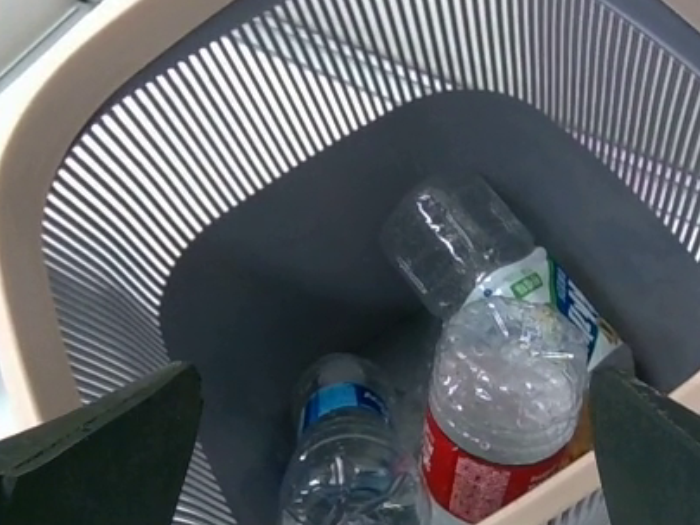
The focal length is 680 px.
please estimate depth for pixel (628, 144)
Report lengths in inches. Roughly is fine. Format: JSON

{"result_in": 11}

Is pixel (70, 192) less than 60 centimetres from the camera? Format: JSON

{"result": true}

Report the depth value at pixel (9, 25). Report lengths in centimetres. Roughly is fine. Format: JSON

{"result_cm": 88}

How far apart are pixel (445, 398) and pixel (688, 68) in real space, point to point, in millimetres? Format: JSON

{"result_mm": 150}

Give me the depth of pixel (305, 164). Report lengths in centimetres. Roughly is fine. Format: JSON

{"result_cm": 36}

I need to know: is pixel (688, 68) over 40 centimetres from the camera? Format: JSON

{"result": false}

